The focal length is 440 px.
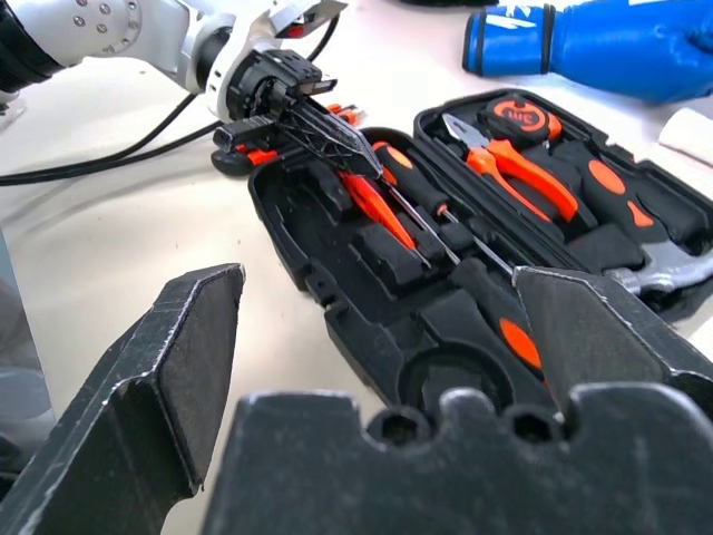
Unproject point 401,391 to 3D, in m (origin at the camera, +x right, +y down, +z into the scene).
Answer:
(0.024, 0.062, 0.214)

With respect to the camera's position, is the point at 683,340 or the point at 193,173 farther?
the point at 193,173

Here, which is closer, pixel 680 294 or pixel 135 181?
pixel 680 294

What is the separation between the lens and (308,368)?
24.1cm

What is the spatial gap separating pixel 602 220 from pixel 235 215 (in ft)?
0.846

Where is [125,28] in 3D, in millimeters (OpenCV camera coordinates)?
(-137, -143, 263)

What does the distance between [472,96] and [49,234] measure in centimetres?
35.3

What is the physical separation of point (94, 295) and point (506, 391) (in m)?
0.244

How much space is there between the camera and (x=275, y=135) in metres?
0.296

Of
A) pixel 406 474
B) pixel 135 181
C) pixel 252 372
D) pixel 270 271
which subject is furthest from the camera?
pixel 135 181

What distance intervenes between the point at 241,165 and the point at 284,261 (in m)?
0.115

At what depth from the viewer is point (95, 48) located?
26.2 centimetres

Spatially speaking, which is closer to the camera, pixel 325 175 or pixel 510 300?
pixel 510 300

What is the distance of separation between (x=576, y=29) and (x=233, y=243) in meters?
0.385

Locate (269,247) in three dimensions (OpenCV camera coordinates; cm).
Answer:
(-5.6, -1.2, 30.0)

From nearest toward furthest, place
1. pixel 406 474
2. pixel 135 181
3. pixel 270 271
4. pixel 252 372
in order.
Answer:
1. pixel 406 474
2. pixel 252 372
3. pixel 270 271
4. pixel 135 181

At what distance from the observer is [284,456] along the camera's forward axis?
0.046 meters

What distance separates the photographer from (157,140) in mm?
377

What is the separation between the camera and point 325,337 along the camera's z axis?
256 millimetres

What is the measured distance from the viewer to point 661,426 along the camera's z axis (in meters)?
0.048

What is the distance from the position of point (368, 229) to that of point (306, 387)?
0.108 meters

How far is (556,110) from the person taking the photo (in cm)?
38.3

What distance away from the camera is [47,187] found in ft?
1.093
